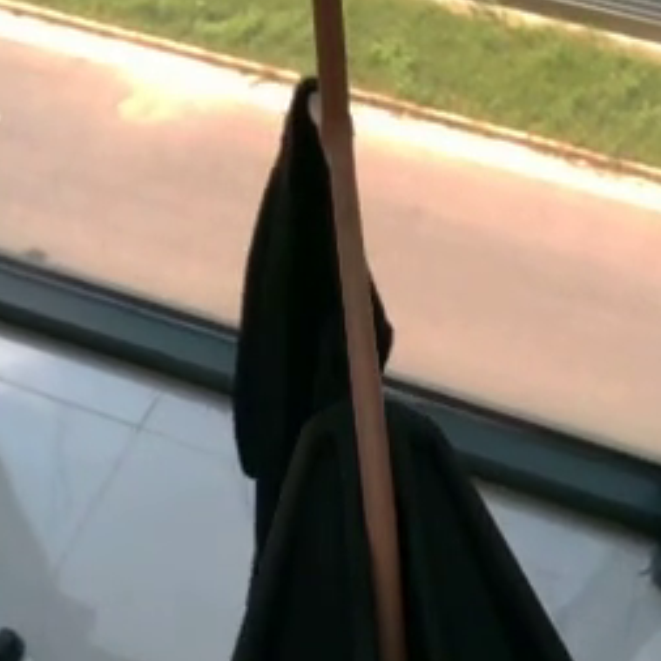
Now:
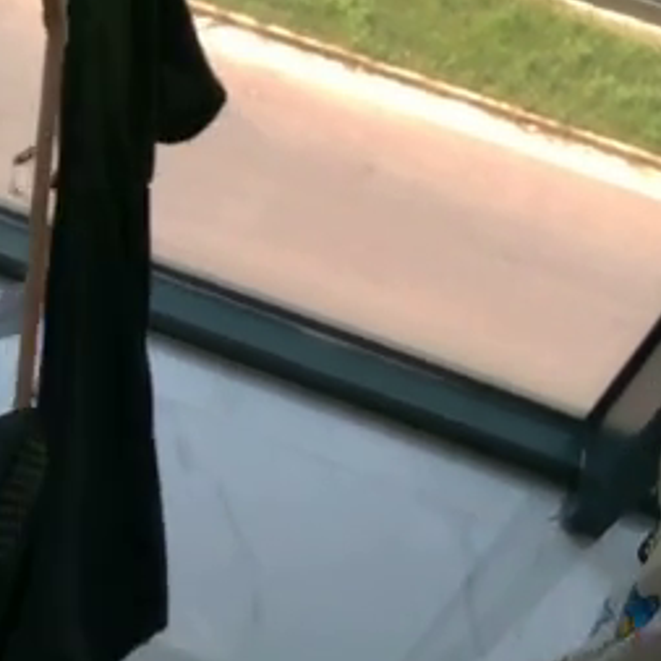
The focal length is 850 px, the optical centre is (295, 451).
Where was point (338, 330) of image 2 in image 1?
[396, 374]
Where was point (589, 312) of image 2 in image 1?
[653, 343]
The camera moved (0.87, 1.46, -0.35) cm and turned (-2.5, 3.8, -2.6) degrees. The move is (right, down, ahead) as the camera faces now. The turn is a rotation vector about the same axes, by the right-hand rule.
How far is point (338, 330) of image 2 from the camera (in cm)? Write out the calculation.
Same point in image 1: (396, 374)
Lens distortion: small
Without the rotation = (396, 374) rotated by (2.5, -3.8, 2.6) degrees = (344, 340)
Shift in y = 340 - 330 = 10 px
Pixels from centre = 340 - 451 = -111 px
Depth = (focal length * move down - pixels from centre * move ahead) / shift = (850 * 1.46 - (-111) * (-0.35)) / 10 = (1241 - 38.85) / 10 = 1202.15 / 10 = 120.2 cm
